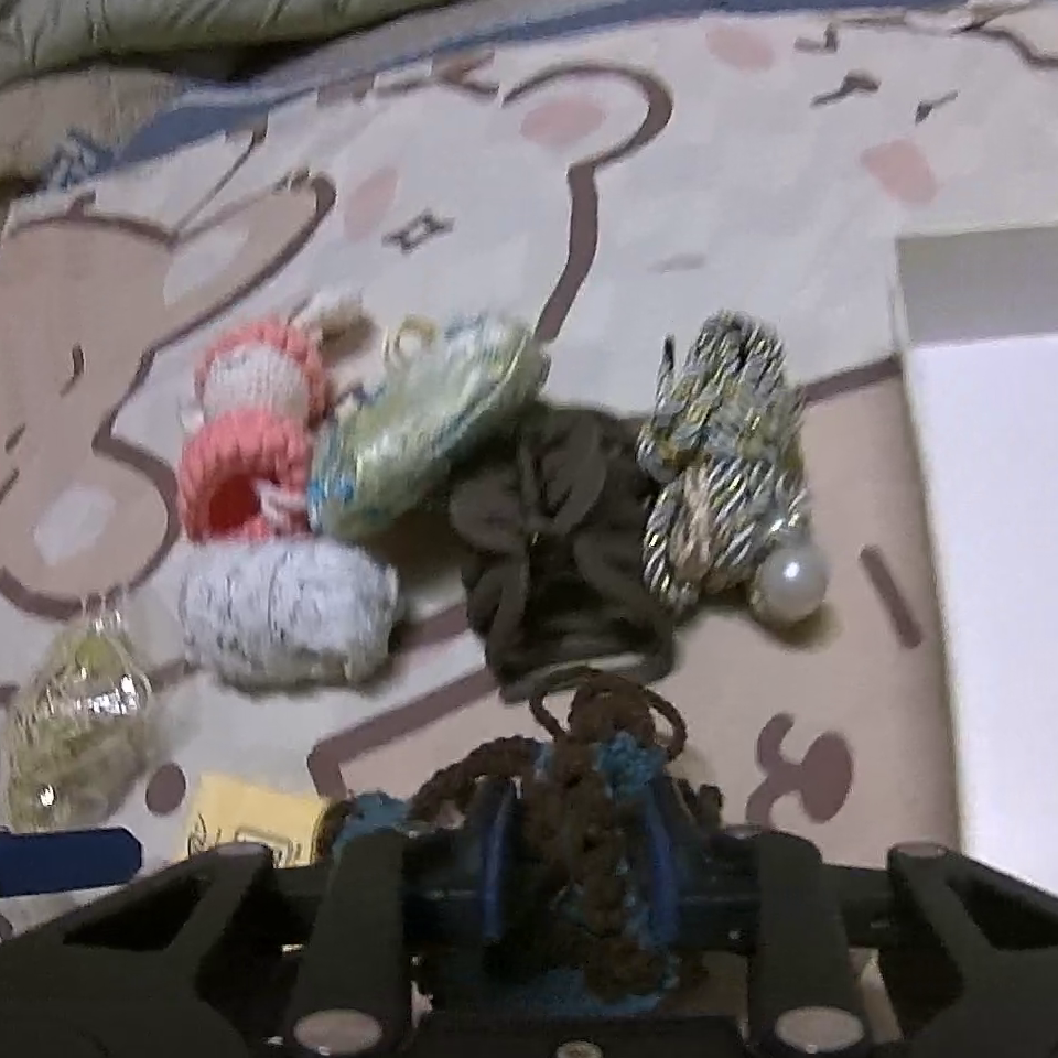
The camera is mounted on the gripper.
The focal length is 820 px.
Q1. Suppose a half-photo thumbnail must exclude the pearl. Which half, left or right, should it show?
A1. Left

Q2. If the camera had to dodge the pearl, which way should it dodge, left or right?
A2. Left

